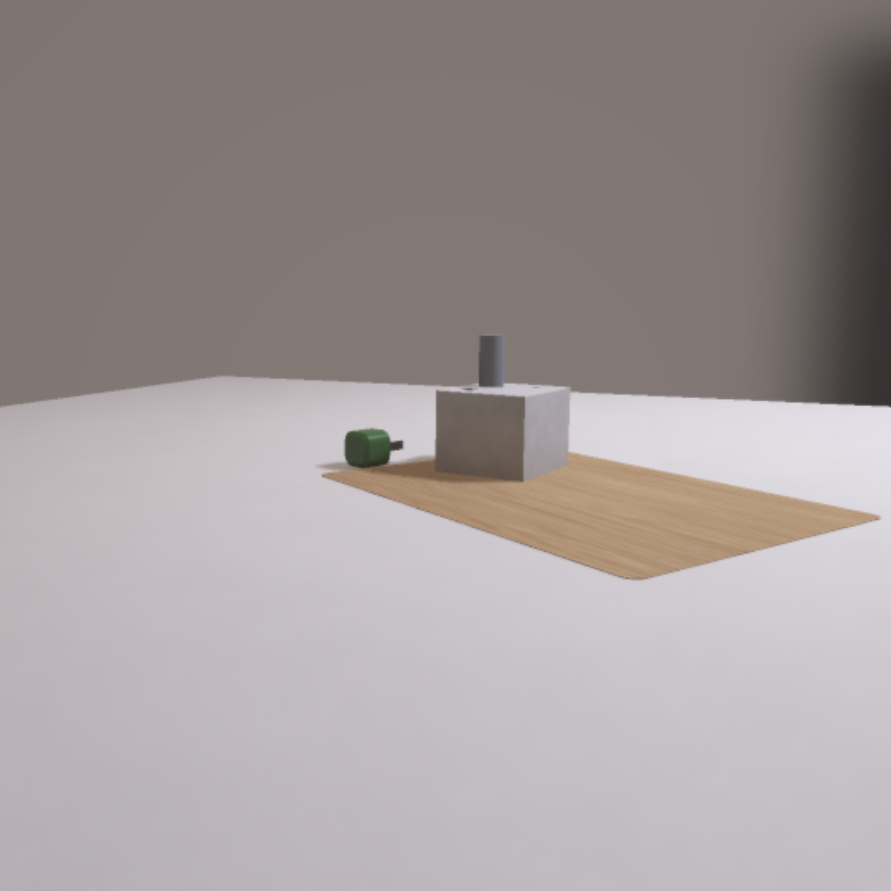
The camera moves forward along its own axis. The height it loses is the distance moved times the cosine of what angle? about 81 deg
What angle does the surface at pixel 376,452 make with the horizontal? about 88 deg
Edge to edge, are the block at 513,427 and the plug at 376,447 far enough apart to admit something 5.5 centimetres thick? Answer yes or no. no
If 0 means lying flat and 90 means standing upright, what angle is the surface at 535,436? about 90 deg
